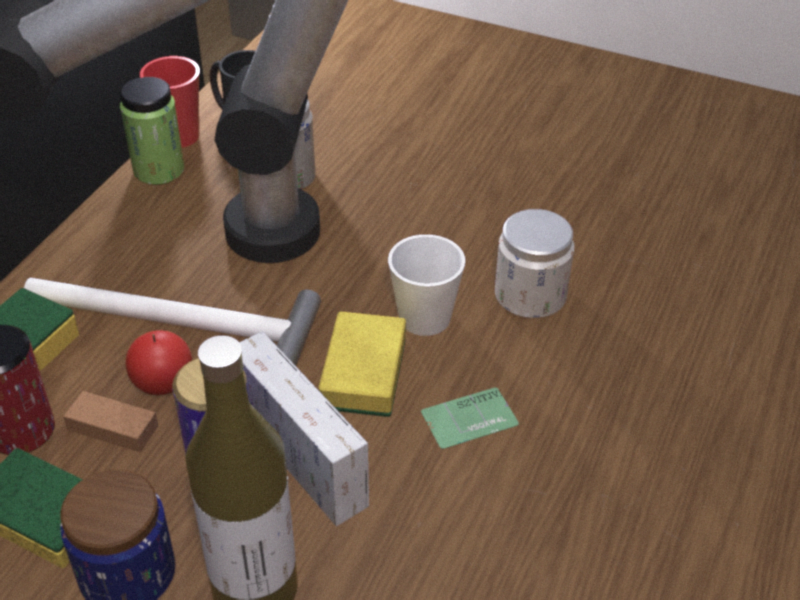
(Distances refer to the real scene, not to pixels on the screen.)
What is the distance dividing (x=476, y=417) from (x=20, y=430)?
0.44 metres

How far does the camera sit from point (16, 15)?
1129 mm

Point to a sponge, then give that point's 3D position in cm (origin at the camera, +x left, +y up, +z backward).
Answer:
[34,504], at (33.1, -18.5, -102.9)

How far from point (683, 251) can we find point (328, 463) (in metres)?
0.56

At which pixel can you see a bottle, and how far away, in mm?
(240, 486), 848 mm

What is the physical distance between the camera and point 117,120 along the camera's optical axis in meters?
1.84

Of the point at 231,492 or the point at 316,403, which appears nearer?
the point at 231,492

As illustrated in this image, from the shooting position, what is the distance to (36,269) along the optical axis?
51.27 inches

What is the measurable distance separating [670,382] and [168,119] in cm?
65.9

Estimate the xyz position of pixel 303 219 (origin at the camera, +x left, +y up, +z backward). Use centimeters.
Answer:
(11.2, 9.3, -131.6)

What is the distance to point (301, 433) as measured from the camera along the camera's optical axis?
101.8 centimetres

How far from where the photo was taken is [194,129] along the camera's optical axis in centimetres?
146.5

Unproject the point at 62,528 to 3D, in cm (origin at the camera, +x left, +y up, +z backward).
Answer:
(28.2, -19.1, -94.8)

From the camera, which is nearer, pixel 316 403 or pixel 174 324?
pixel 316 403

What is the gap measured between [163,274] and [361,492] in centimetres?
40.3

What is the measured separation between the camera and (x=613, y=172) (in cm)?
144.1

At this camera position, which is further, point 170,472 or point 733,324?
point 733,324

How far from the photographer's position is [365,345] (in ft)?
3.85

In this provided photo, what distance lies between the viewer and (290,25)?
1.12m
